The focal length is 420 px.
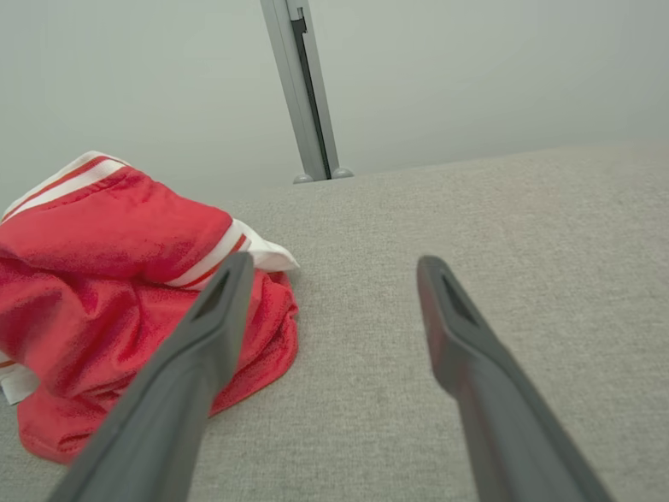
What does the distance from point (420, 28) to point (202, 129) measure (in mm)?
385

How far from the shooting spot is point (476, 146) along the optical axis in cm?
68.5

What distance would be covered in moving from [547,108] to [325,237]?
500mm

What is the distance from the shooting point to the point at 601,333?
214 millimetres

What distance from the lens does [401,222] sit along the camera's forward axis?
0.329 m

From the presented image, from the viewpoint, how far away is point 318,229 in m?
0.346

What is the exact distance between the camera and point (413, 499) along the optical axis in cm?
16.9

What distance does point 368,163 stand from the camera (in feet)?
2.377

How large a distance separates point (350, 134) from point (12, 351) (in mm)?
587

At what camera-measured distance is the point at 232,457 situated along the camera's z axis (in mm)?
197

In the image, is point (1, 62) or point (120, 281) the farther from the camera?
point (1, 62)

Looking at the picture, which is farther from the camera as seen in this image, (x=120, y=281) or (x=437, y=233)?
(x=437, y=233)

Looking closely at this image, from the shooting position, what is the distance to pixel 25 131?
2.446ft

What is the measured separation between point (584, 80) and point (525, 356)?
0.572 meters

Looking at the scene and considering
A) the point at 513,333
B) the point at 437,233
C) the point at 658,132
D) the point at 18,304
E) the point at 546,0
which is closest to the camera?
the point at 18,304

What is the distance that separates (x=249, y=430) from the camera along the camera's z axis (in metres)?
0.205

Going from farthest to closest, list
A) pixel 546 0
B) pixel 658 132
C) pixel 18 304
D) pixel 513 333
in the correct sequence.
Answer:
pixel 658 132
pixel 546 0
pixel 513 333
pixel 18 304

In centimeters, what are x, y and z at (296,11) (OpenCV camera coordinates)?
(-5.4, -34.7, 59.9)

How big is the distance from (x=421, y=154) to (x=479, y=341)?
0.659 meters

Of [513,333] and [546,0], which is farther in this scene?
[546,0]

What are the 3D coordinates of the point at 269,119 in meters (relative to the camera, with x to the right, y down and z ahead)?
(-0.107, -0.218, 0.691)

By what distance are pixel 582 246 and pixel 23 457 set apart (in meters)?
0.347

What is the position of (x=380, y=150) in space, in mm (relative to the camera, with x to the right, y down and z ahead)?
(78, -172, 708)
